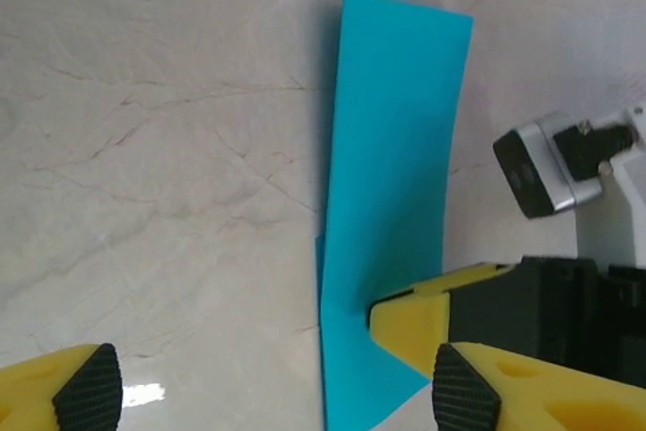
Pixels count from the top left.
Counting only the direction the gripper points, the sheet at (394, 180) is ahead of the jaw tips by 157 mm.
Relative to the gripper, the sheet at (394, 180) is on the right.
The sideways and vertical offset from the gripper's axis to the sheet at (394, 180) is 58 mm right and 43 mm down.
